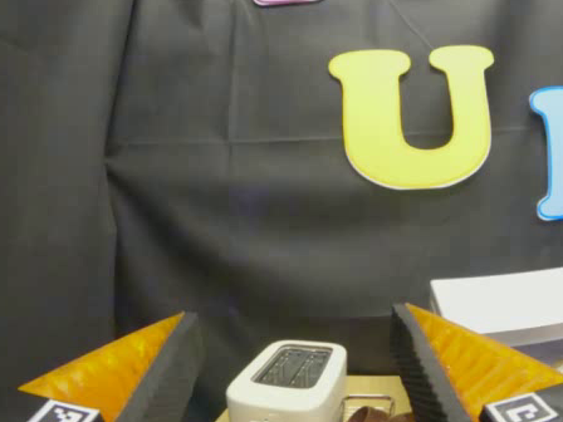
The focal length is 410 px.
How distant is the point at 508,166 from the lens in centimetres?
72.1

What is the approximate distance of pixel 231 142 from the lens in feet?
2.700

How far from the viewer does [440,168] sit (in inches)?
29.34

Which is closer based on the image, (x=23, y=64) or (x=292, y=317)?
(x=23, y=64)

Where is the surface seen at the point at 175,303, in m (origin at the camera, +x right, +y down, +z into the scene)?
(-0.236, 0.244, 0.869)

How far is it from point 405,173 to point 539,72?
0.407 metres

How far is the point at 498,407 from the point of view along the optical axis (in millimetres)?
77

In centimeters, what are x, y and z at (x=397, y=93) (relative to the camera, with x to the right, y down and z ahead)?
(23.7, -26.3, 75.6)

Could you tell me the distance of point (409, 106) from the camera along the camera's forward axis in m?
0.762

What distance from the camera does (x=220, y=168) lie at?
0.826 metres

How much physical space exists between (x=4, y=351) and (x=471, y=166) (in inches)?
38.54

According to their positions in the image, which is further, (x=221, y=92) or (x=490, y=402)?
(x=221, y=92)

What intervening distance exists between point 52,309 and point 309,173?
0.611m

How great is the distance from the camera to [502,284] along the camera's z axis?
0.610m

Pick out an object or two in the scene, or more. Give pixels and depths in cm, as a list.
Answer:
- white toaster [287, 403]: 45.7 cm

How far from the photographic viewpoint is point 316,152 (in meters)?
0.790

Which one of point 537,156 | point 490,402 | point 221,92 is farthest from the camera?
point 221,92

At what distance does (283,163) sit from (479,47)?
0.515 metres
